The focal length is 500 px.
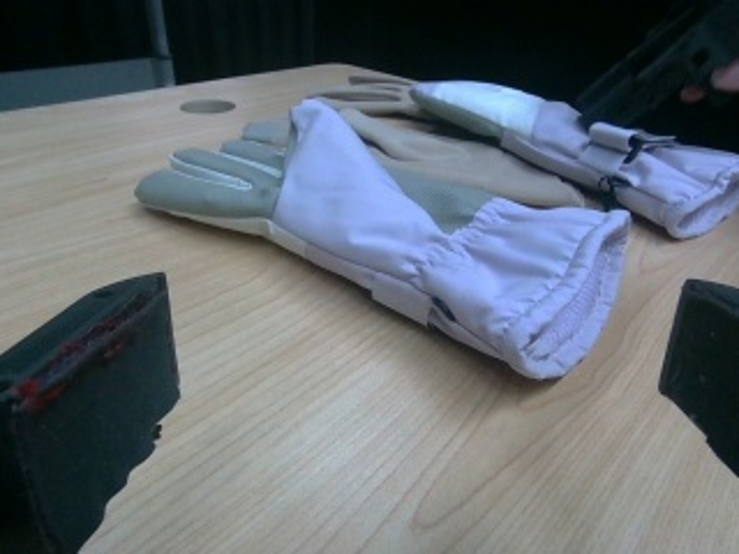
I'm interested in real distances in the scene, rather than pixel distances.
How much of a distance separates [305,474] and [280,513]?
0.045 ft

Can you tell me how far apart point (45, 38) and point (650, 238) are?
1.00m

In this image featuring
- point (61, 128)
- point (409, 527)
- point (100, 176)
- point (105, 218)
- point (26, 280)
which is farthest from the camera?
point (61, 128)

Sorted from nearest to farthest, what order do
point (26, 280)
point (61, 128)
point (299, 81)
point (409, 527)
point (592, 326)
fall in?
1. point (409, 527)
2. point (592, 326)
3. point (26, 280)
4. point (61, 128)
5. point (299, 81)

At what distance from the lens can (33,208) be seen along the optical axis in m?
0.28

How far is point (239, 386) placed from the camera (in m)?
0.18

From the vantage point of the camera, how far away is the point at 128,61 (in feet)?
2.96

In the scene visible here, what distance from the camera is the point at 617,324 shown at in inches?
8.54

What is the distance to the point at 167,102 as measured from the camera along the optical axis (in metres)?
0.47

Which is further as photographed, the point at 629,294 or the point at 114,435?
the point at 629,294

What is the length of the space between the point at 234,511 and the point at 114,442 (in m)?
0.08

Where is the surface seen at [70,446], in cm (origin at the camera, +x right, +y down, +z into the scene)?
(-3.7, 2.1, 6.1)

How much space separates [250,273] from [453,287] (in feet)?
0.33

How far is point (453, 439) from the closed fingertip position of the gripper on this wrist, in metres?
0.07

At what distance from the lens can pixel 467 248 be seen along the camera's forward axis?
0.20 meters

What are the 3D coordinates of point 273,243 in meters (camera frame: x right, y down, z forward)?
(-0.049, -0.017, 0.260)

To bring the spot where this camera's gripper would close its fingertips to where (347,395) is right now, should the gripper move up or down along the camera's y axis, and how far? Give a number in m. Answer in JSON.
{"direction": "down", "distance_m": 0.034}

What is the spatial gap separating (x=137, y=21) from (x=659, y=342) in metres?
1.03

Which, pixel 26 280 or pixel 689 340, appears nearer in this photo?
pixel 689 340

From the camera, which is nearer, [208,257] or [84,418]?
[84,418]

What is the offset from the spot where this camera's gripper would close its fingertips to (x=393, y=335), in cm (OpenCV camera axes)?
(0.0, 1.6, 9.0)

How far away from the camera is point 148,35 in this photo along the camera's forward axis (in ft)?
3.03

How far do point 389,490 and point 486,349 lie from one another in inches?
2.47

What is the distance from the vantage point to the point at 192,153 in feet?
0.93

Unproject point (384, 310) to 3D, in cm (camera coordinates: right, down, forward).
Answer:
(0.7, 1.5, 21.8)

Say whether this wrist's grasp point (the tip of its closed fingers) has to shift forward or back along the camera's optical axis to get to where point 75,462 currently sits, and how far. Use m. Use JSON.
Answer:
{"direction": "back", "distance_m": 0.051}

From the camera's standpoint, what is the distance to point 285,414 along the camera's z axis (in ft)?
0.55
